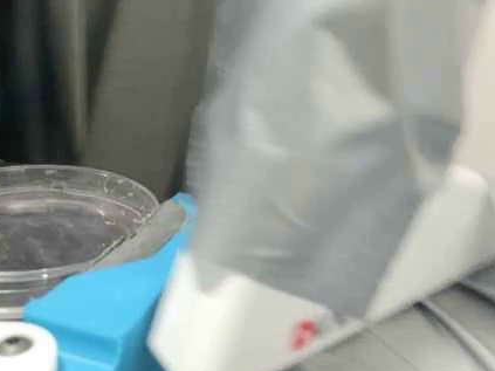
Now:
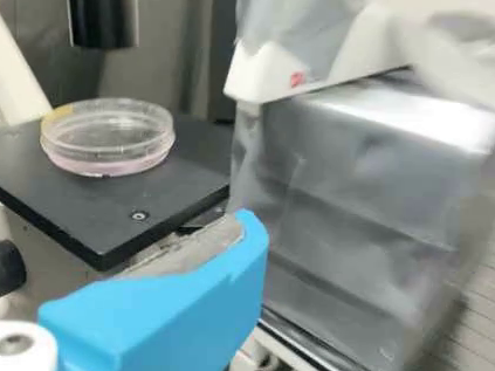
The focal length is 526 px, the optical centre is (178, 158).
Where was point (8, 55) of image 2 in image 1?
out of view
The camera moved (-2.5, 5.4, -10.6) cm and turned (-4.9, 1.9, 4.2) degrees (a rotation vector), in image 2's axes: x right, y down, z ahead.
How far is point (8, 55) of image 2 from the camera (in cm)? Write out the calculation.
In image 1: out of view, so can't triangulate
Estimated depth ≈ 42.8 cm
